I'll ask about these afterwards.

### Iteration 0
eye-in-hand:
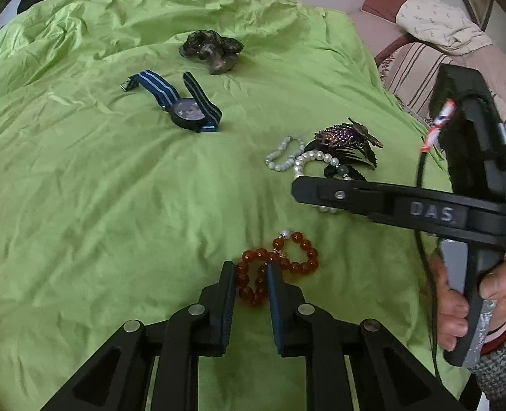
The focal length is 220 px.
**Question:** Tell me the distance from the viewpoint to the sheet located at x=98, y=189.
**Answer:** About 115 mm.

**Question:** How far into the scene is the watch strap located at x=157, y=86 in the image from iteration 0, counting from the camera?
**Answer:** It's about 185 mm away.


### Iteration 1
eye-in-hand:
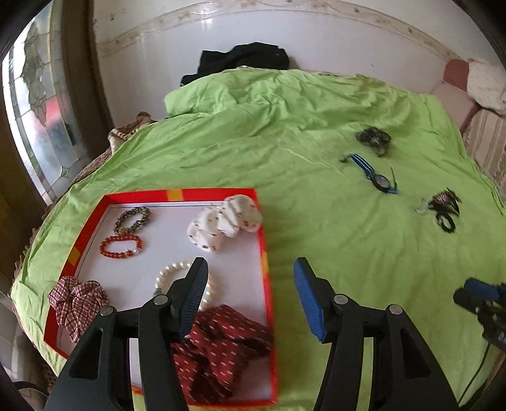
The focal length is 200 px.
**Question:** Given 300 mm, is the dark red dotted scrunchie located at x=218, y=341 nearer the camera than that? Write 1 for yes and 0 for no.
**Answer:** 1

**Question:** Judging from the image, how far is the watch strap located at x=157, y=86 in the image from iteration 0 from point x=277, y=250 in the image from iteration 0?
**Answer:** Around 199 mm.

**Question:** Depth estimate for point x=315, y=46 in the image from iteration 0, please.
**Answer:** Close to 385 mm.

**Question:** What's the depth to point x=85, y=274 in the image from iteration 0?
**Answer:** Approximately 84 mm.

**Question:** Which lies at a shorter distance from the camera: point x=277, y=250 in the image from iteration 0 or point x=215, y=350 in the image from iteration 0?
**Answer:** That would be point x=215, y=350 in the image from iteration 0.

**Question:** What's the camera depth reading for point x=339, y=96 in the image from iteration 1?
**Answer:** Looks like 466 mm.

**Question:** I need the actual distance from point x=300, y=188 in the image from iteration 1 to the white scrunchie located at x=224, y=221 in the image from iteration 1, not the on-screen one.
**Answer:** That's roughly 171 mm.

